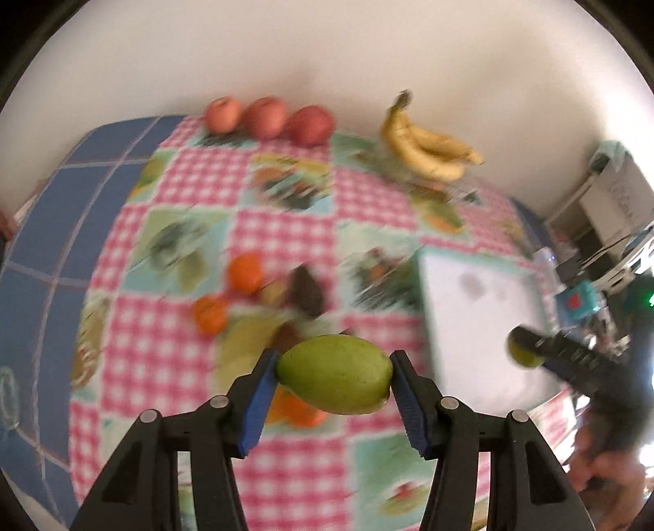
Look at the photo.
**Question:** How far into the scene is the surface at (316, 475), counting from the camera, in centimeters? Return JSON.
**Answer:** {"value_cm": 18.1}

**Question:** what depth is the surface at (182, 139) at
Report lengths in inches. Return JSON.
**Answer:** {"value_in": 12.5}

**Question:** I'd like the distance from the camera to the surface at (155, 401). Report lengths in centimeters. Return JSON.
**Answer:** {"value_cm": 17.0}

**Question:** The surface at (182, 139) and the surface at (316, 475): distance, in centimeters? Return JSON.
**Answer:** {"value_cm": 50.7}

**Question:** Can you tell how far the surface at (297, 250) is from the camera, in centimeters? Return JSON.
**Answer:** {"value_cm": 28.1}

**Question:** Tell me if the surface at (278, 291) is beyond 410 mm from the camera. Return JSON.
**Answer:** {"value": false}

